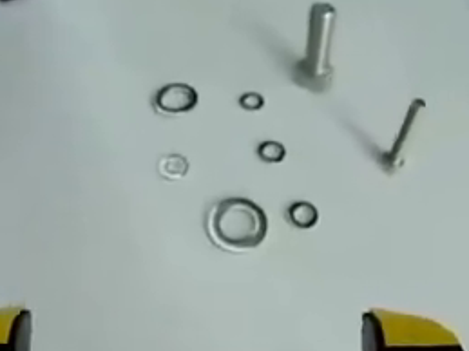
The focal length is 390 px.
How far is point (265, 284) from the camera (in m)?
0.196
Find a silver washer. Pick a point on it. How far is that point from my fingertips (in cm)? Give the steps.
Where the fingertips would meet: pixel (190, 325), depth ≈ 12.5 cm
Silver washer: pixel (234, 223), depth ≈ 22.3 cm
Forward = object depth − fingertip depth = 22.3 − 12.5 = 9.8 cm
Right of the fingertips ≈ 2.9 cm
Down from the fingertips ≈ -1.8 cm
Total distance = √(forward² + right² + down²) = √(9.8² + 2.9² + (-1.8)²) = 10.4 cm
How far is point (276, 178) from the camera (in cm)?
23.9
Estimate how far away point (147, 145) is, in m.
0.269
